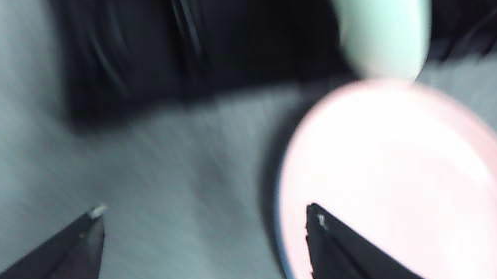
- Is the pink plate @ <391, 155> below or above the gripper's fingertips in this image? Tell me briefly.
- In the image, the pink plate @ <391, 155> is above the gripper's fingertips.
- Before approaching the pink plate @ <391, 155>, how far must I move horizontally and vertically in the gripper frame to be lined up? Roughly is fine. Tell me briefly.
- It's 14 centimetres to the right and 8 centimetres down.
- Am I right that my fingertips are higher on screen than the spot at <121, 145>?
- No.
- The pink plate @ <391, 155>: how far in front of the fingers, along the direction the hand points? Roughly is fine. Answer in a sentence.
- Moving straight along its axis, the tool tip reaches the level of the pink plate @ <391, 155> after 20 centimetres.
